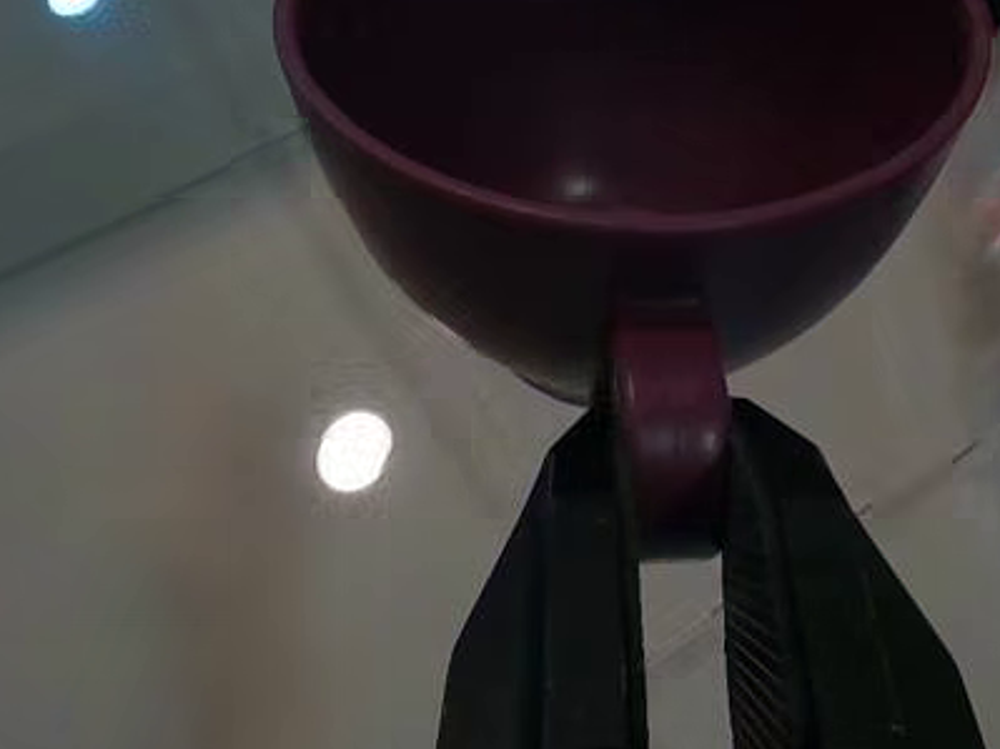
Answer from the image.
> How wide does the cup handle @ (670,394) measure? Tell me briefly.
I'd put it at 0.010 m.
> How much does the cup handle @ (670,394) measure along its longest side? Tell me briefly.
It's 0.024 m long.
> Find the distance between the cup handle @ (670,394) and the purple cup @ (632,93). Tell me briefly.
Approximately 0.092 m.
